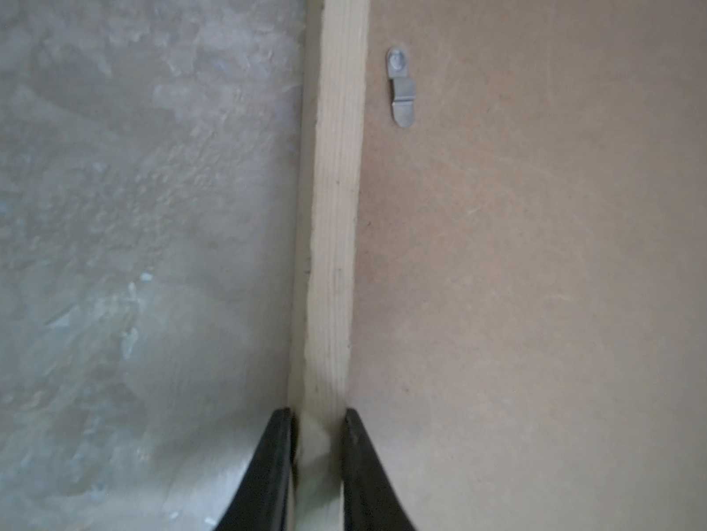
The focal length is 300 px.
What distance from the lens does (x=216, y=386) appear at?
94 millimetres

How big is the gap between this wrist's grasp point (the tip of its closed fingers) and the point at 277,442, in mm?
20

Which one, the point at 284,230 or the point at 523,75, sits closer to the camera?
the point at 284,230

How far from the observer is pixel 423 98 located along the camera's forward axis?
10.8 cm

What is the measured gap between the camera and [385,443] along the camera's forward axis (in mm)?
116

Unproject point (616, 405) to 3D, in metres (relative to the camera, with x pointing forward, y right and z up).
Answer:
(0.160, 0.122, -0.062)

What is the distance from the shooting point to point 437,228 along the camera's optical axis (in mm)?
115

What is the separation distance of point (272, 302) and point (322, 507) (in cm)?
5.9

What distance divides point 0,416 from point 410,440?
0.13m

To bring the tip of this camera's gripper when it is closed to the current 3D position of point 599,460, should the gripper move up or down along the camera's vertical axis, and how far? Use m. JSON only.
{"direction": "down", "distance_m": 0.037}

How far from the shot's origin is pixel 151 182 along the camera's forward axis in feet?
0.27

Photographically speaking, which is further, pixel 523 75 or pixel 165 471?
pixel 523 75

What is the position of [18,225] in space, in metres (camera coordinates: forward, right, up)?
(0.070, -0.093, 0.010)

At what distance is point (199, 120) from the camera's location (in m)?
0.09

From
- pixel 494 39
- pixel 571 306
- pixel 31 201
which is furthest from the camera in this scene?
pixel 571 306

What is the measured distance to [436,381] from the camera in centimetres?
12.1

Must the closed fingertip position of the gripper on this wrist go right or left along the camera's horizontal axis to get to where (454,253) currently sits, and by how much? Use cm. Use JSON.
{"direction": "right", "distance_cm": 5.1}

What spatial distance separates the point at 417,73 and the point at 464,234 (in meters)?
0.06

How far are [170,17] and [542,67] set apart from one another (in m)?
0.14

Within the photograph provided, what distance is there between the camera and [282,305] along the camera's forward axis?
9.9 cm

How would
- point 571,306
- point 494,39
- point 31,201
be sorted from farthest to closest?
point 571,306 → point 494,39 → point 31,201

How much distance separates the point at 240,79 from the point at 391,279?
3.17 inches

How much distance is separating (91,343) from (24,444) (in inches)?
1.25

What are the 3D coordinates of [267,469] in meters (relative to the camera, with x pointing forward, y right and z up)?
(0.068, -0.021, -0.044)

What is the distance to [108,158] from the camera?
7.7cm

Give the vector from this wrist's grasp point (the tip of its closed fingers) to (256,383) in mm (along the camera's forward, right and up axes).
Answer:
(4, -20, 11)

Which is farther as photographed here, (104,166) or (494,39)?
(494,39)
